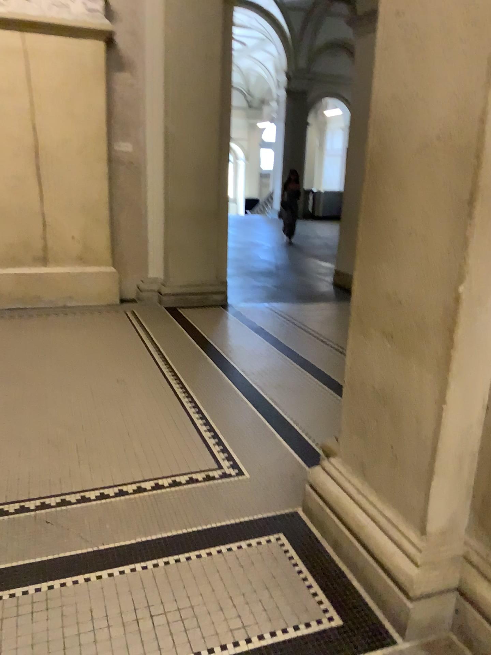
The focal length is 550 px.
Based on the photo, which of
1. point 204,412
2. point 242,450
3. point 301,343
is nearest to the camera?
point 242,450

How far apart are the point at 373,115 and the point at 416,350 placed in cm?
79

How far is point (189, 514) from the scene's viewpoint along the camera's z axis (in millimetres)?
2262

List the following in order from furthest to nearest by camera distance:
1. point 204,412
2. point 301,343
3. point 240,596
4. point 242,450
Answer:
point 301,343
point 204,412
point 242,450
point 240,596

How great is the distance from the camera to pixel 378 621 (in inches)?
68.7

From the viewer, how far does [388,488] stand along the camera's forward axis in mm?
1866

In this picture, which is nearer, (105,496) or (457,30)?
(457,30)

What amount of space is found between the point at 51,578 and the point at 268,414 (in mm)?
1606

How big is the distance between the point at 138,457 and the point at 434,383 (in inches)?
62.9

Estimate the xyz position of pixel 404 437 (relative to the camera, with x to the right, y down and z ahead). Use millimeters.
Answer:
(514, 365, 1781)

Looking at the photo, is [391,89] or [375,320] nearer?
[391,89]

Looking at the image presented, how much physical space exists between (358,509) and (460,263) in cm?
97

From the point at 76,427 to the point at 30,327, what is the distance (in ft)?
6.92

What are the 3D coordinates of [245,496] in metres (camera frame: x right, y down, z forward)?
(0.00, 0.75, 2.40)

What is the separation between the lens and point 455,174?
1.49 m

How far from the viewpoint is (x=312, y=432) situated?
2.98 meters

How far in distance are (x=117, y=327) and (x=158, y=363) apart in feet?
3.24

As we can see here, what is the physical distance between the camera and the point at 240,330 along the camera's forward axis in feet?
16.1

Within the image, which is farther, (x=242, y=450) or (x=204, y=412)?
(x=204, y=412)

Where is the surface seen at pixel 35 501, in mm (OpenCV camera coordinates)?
(-889, 741, 2299)

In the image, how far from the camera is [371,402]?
1960 millimetres

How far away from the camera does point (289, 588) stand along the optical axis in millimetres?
1862

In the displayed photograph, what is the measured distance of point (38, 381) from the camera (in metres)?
3.58
